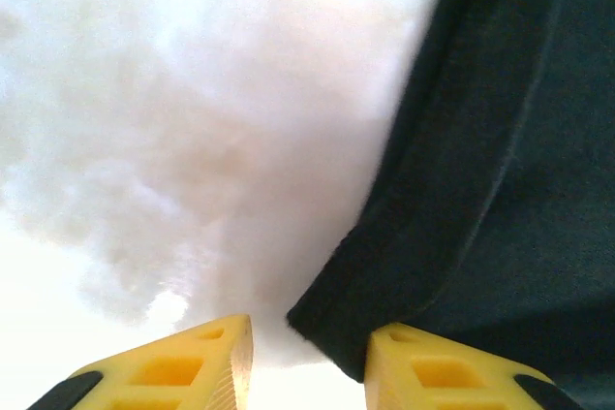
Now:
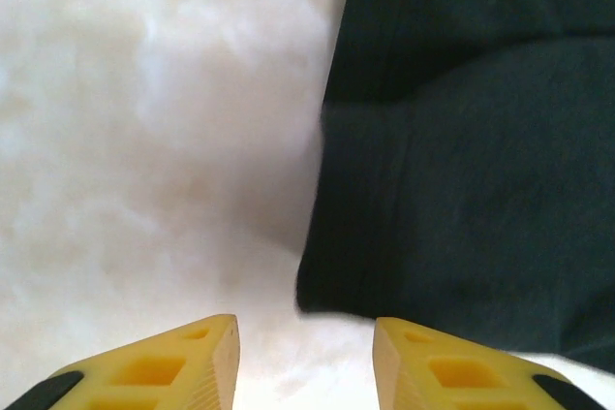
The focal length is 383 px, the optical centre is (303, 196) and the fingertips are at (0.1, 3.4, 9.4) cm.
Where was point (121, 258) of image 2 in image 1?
[131, 244]
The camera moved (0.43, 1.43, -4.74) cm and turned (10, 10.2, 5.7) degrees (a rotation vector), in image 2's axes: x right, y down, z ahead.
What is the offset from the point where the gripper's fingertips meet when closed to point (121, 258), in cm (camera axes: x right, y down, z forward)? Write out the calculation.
Match in image 1: (131, 244)
Lens distortion: small
Without the rotation = (131, 244) rotated by (-10, -10.2, -5.7) degrees = (41, 347)
Parallax in y = 347 - 258 = 89 px
Pixels from centre = 347 - 196 = 151 px
Depth = (focal length × move down - pixels from centre × move ahead) / parallax = (383 × 1.43 - 151 × (-4.74)) / 89 = (547.69 - (-715.74)) / 89 = 1263.43 / 89 = 14.2 cm
Right of the camera = (x - centre x) × depth / focal length = (121 - 303) × 14.2 / 383 = -6.7 cm
Down from the camera = (y - centre y) × depth / focal length = (258 - 196) × 14.2 / 383 = 2.3 cm
Offset = (right, down, depth) - fingertips = (-6.7, 2.3, 14.2) - (0.1, 3.4, 9.4) = (-6.8, -1.1, 4.8) cm
Would closing now pinch that exact spot? no
